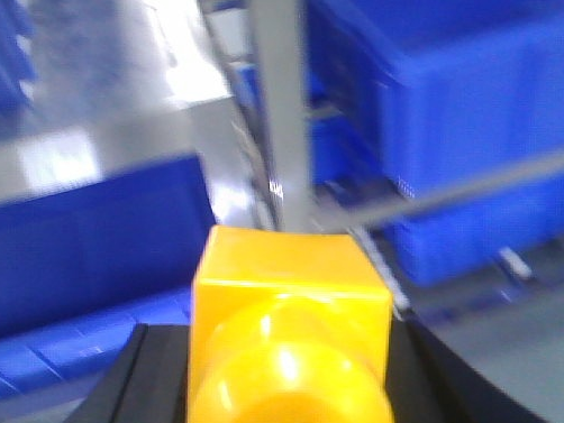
Query: How far does the spot at (239, 285) lie from the point of view of this shot? Give it in cm.
Result: 9.2 centimeters
Query: So how far away from us is the spot at (378, 139) in this picture? Give it in cm.
Result: 63.8 centimeters
Query: what's the real distance the spot at (147, 286) to the spot at (239, 285)
Give it in cm.
Result: 83.3 centimeters
